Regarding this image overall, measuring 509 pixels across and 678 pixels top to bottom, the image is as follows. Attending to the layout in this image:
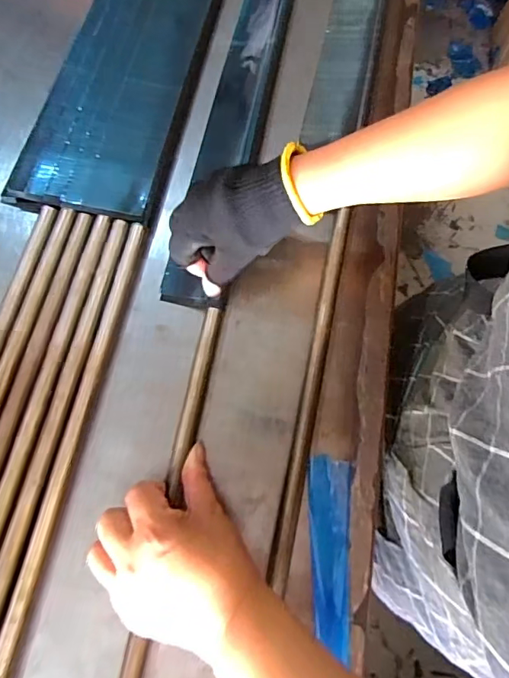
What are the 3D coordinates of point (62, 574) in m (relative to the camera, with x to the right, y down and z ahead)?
(-0.137, 0.160, 0.423)

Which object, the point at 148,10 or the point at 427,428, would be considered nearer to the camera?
the point at 427,428

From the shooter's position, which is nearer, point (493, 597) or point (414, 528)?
point (493, 597)

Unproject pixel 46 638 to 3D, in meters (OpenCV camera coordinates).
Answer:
(-0.144, 0.197, 0.420)

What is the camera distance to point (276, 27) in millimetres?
521

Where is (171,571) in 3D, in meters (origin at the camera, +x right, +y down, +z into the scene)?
(-0.052, 0.141, 0.373)

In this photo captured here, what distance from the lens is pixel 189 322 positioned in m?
0.468

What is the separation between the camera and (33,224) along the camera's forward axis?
0.473m

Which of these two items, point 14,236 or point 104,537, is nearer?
point 104,537

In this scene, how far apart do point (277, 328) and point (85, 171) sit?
24.1 cm

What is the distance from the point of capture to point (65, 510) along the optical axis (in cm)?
43.4

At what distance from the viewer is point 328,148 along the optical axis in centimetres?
35.6

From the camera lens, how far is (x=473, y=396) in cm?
29.0

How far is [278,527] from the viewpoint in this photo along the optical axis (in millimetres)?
433

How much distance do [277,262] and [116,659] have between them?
0.324m

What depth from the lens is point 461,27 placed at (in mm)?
1395

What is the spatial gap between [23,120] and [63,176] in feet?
0.289

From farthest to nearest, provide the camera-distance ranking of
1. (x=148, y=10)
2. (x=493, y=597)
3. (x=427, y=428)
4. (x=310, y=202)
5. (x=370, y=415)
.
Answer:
1. (x=148, y=10)
2. (x=370, y=415)
3. (x=427, y=428)
4. (x=310, y=202)
5. (x=493, y=597)

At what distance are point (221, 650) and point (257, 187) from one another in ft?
1.012

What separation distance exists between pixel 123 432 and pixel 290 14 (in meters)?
0.493

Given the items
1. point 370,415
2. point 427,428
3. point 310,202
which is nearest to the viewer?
point 310,202

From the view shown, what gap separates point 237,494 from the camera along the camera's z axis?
0.442m

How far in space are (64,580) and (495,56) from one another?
1.605 m
